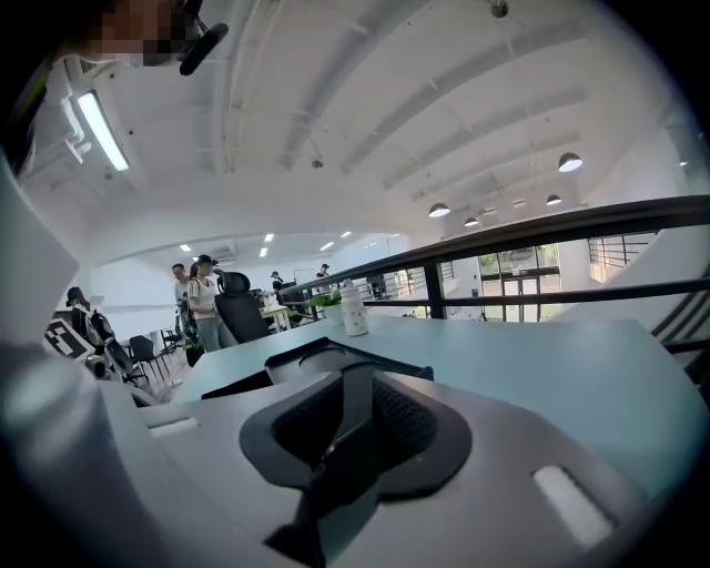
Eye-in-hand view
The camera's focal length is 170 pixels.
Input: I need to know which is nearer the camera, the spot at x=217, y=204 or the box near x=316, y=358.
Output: Checking the spot at x=217, y=204 against the box near x=316, y=358, the one with less depth is the box near x=316, y=358.
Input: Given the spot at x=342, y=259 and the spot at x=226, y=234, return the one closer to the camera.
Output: In this photo, of the spot at x=342, y=259 and the spot at x=226, y=234, the one closer to the camera is the spot at x=226, y=234.
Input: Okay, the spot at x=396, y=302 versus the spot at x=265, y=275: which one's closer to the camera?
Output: Between the spot at x=396, y=302 and the spot at x=265, y=275, the one closer to the camera is the spot at x=396, y=302.
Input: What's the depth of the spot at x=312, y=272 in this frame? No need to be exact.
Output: Seen from the camera, the spot at x=312, y=272 lies at a depth of 5.5 m.
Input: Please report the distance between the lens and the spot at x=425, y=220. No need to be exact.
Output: Along the camera's viewing axis, the spot at x=425, y=220 is 5.7 m out.
